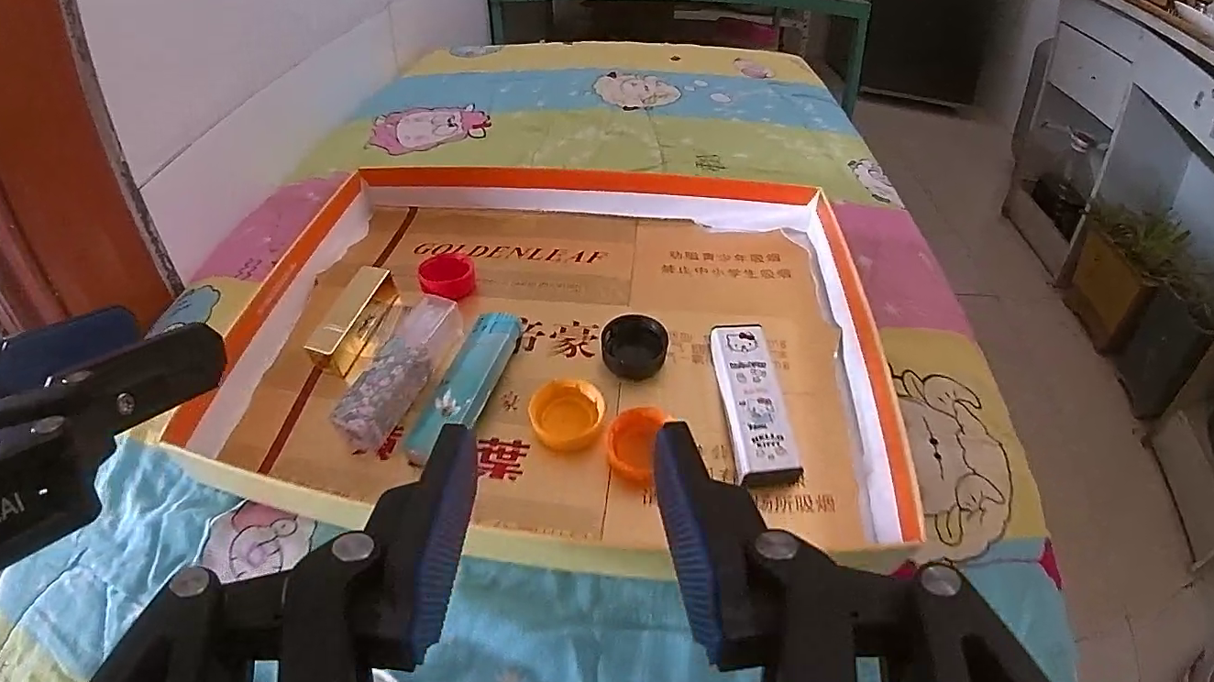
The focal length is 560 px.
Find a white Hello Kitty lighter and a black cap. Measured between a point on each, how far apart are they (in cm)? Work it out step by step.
White Hello Kitty lighter: pixel (755, 410), depth ≈ 22.0 cm
Black cap: pixel (635, 346), depth ≈ 25.5 cm
Gap across the image ≈ 5.2 cm
Depth gap = 25.5 − 22.0 = 3.5 cm
Total distance = √(gap across the image² + depth gap²) = √(5.2² + 3.5²) = 6.3 cm
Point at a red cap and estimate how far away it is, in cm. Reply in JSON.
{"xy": [447, 277], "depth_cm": 30.4}
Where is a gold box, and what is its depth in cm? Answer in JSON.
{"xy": [351, 321], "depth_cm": 26.1}
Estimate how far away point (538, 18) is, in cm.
161.7
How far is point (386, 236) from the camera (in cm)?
34.9
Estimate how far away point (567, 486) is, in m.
0.21
